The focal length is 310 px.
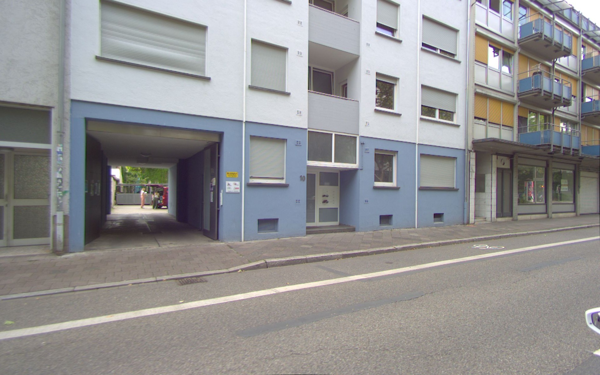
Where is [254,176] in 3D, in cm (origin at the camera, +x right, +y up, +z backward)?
(-144, 38, -931)

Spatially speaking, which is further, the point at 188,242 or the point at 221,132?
the point at 221,132

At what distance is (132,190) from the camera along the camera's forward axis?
119 ft

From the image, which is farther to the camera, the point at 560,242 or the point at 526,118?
the point at 526,118

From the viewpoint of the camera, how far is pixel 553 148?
16398 mm

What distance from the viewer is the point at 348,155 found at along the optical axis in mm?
11482

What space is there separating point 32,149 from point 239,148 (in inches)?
197

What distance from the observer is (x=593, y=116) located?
21010 millimetres

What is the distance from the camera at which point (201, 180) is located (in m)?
11.1

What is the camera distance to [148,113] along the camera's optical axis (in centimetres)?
771

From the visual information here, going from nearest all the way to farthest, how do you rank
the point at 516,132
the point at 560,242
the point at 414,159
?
the point at 560,242
the point at 414,159
the point at 516,132

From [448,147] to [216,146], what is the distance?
10167 mm

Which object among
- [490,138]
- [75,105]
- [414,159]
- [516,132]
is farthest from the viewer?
[516,132]

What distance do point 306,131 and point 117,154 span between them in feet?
30.5

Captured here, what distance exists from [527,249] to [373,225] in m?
4.70

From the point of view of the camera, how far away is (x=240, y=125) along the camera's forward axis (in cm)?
893

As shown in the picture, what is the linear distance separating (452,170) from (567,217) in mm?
9380

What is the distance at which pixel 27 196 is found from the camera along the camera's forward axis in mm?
7542

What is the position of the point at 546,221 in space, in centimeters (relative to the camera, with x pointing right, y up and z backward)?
(1193, -150, -1502)

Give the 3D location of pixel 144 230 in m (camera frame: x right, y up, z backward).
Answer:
(-5.24, -1.29, -10.23)

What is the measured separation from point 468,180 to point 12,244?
1642cm

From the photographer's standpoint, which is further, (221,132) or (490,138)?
(490,138)

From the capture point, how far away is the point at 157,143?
33.8 ft
